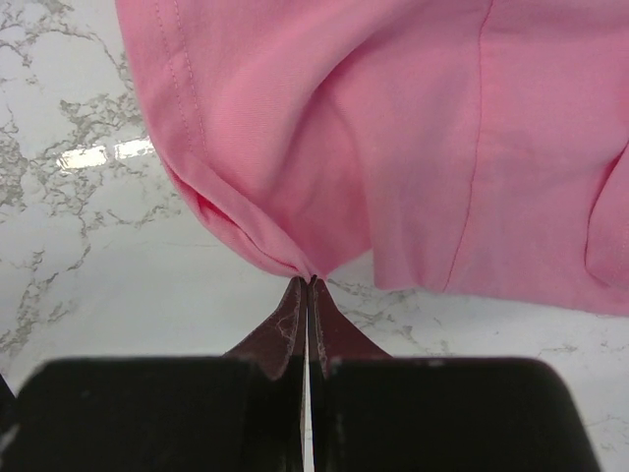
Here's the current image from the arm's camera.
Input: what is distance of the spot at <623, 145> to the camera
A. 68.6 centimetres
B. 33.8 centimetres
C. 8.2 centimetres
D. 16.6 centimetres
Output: D
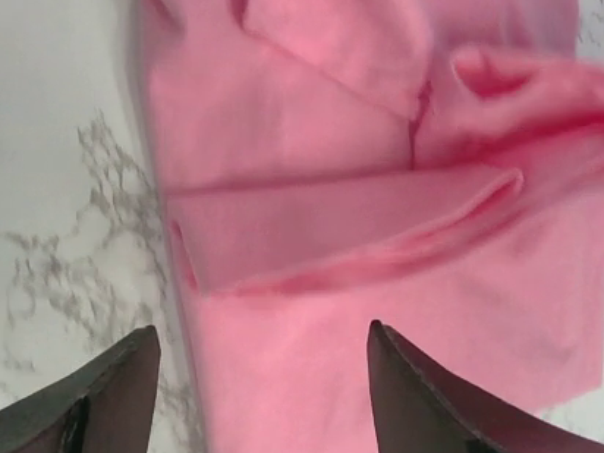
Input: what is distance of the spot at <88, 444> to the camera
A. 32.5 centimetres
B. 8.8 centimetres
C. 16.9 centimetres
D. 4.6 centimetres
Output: B
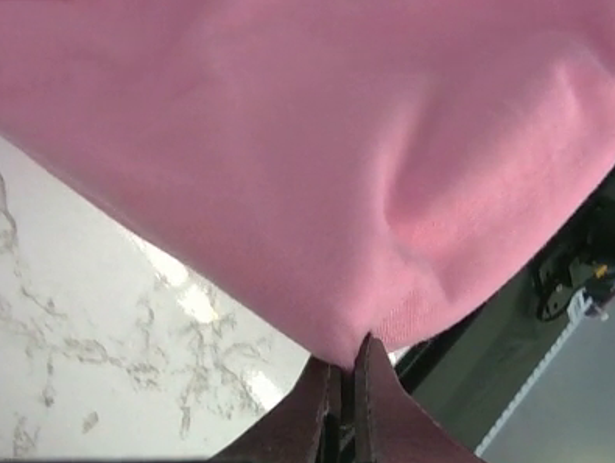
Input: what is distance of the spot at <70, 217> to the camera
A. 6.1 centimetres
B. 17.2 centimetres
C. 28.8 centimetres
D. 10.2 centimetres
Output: C
